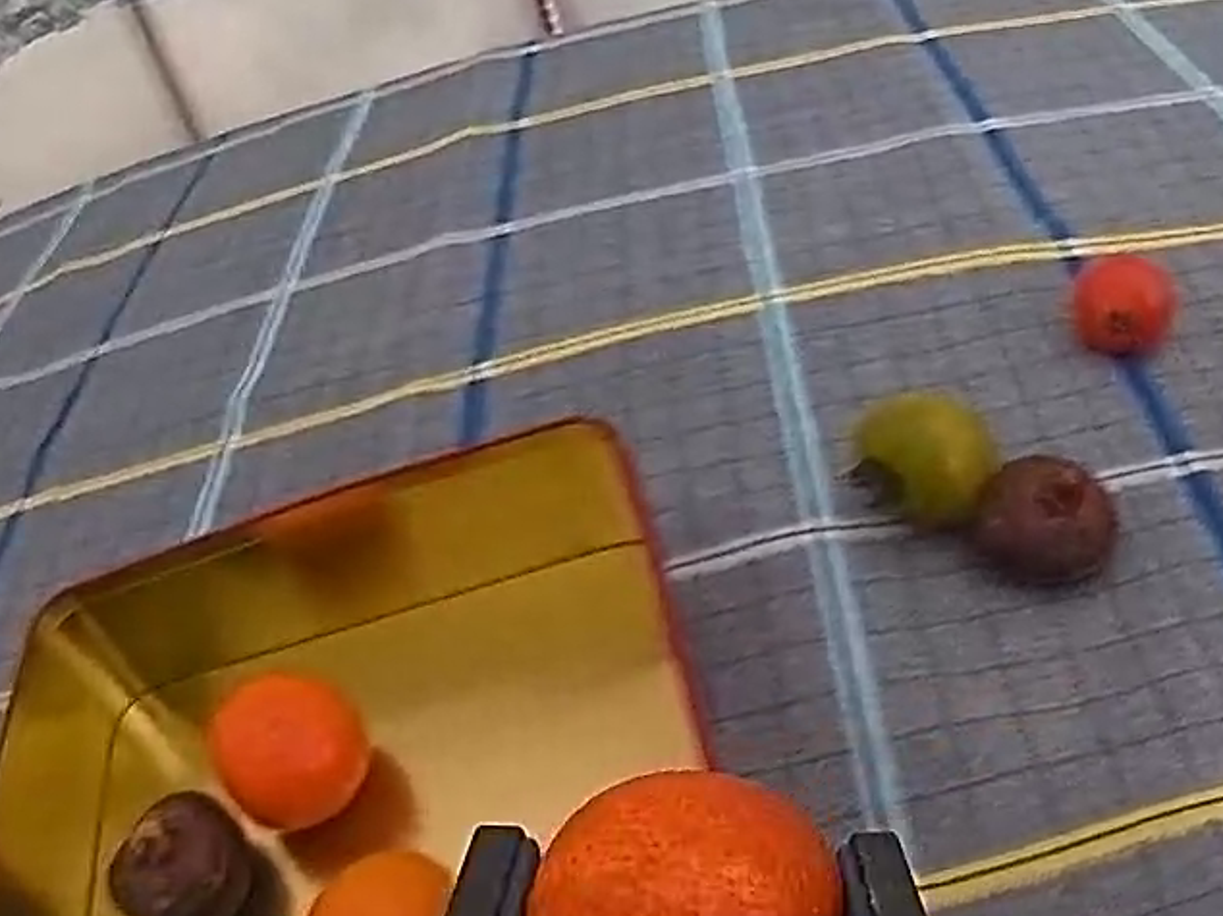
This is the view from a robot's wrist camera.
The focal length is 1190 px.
[request] With equal real widths, which would appear narrower in the image: the green fruit near (924, 454) or the orange near (689, 897)?
[reply] the green fruit
[request] If a radar at the camera scanned the scene, which of the orange near (689, 897) or the green fruit near (924, 454) would give the longer echo delay?
[reply] the green fruit
[request] Turned a quarter turn counterclockwise, would the green fruit near (924, 454) sit above the orange near (689, 897) in the picture?
[reply] yes
[request] In which direction, leftward or rightward from the camera, would a sideways sweep of the green fruit near (924, 454) bring it into contact with the orange near (689, 897)?
[reply] leftward
